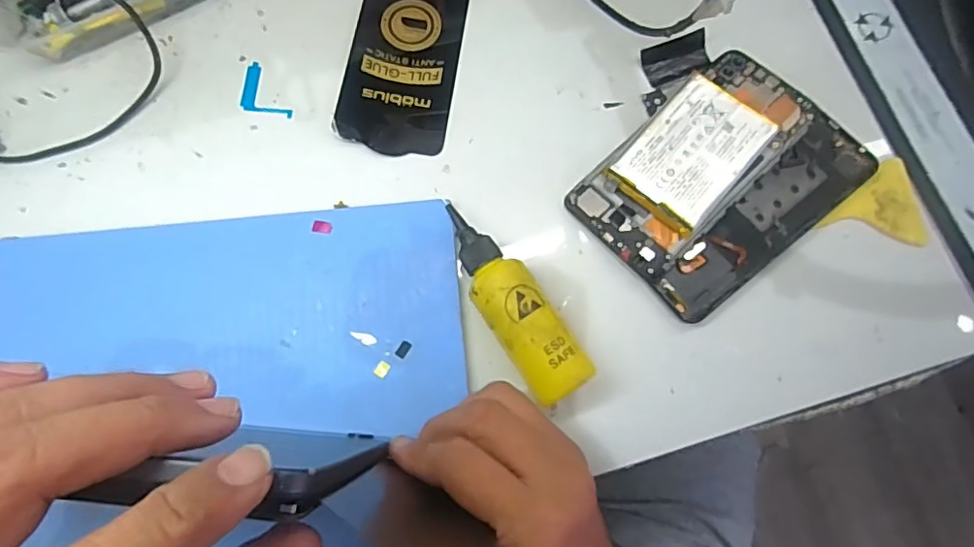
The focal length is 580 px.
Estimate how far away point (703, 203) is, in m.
0.342
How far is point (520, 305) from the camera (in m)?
0.303
